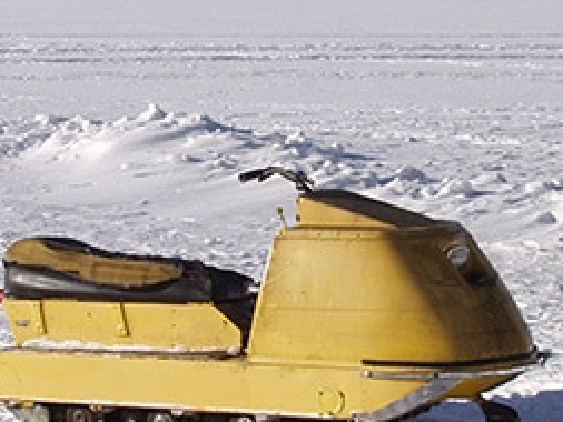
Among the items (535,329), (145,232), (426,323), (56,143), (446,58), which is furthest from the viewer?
(446,58)

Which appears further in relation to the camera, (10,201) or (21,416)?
(10,201)

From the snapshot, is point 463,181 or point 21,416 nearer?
point 21,416

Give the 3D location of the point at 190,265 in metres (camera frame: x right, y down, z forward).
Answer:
(-0.31, 0.19, 6.44)

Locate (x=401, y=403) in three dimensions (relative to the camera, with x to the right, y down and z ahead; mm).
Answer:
(380, 608, 5974)

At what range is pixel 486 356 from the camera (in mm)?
5983

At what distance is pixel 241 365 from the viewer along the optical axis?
6176 millimetres

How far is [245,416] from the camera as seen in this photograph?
628 cm

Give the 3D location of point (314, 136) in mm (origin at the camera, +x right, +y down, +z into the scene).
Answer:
(283, -633, 16014)

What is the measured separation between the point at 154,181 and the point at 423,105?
6732 mm

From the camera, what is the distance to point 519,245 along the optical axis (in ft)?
35.7

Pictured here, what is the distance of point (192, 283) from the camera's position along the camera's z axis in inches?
251

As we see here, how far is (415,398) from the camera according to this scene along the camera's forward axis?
19.5 feet

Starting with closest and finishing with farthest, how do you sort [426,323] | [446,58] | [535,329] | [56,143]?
[426,323] < [535,329] < [56,143] < [446,58]

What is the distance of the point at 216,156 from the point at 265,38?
13.9 m

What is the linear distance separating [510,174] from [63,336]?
7.88m

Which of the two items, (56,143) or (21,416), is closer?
(21,416)

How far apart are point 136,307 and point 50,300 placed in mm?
333

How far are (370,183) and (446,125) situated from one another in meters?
4.78

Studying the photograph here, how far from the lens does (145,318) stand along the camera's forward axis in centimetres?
640

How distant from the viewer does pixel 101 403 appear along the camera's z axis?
21.1ft

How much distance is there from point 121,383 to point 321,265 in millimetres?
831

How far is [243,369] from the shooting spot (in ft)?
20.3
